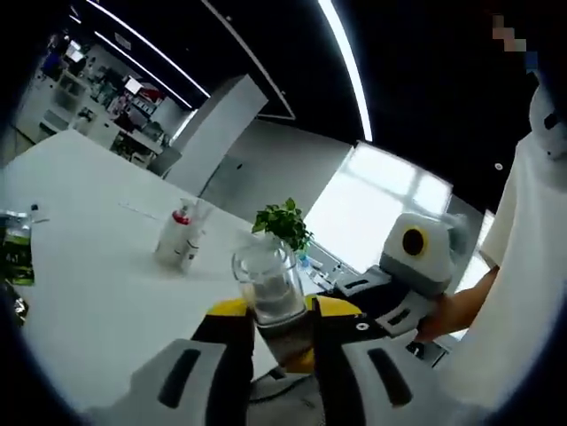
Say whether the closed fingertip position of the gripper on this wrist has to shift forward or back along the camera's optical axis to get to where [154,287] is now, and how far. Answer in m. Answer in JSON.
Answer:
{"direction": "forward", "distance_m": 0.159}

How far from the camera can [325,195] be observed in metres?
2.735

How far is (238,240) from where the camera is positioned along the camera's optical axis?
1.002 m

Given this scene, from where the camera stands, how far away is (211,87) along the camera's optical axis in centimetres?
376.0

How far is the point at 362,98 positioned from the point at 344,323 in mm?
2196

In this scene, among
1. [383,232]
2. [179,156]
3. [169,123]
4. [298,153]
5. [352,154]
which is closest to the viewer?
[179,156]

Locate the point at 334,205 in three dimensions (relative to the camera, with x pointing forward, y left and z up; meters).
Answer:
(2.627, -0.689, 0.109)

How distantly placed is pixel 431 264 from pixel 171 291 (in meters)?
0.428

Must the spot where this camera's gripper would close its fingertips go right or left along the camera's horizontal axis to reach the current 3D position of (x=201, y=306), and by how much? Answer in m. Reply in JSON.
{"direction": "left", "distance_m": 0.182}

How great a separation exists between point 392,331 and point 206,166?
320.1 cm

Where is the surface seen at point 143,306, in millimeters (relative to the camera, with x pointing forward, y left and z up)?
(220, 244, -160)

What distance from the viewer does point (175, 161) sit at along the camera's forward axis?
1763mm

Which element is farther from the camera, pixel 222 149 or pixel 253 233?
pixel 222 149

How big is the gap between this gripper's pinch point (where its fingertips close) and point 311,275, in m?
1.238

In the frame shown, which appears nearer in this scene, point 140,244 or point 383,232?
point 140,244

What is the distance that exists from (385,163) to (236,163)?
281.6 cm

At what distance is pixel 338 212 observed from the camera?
2.566m

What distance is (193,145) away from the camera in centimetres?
249.4

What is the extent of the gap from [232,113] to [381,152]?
2496mm

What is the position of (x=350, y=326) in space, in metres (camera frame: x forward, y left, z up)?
(0.069, -0.029, -0.050)

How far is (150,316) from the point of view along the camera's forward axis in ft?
0.700

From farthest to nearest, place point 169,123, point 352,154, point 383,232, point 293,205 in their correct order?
point 169,123 → point 352,154 → point 383,232 → point 293,205

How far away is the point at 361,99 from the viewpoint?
168.0 centimetres

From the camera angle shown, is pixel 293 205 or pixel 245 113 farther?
pixel 245 113

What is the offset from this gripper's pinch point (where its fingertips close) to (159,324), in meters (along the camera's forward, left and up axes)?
(0.089, 0.208, -0.133)

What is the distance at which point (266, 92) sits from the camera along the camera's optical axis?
3.069 metres

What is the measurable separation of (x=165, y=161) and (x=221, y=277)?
6.309ft
